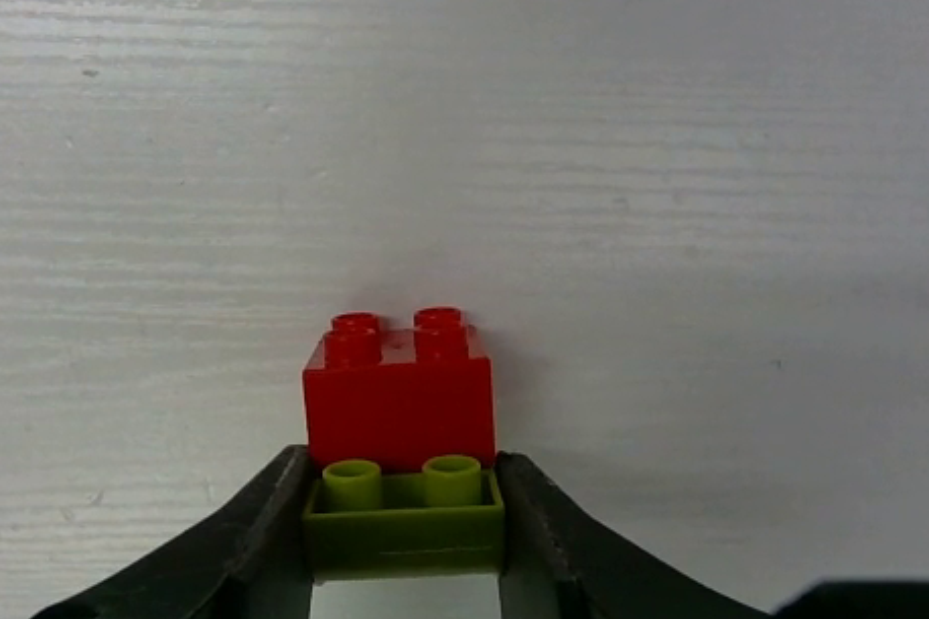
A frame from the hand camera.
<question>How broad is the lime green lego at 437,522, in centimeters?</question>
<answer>1.6 centimeters.</answer>
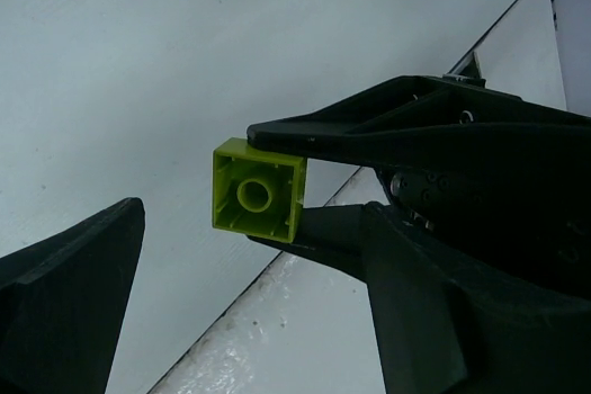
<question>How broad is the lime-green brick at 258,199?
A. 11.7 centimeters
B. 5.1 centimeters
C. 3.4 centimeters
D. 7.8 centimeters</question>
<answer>C. 3.4 centimeters</answer>
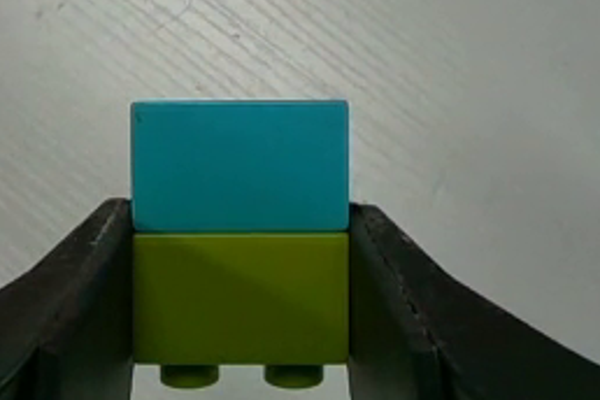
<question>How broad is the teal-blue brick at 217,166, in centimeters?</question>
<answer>1.8 centimeters.</answer>
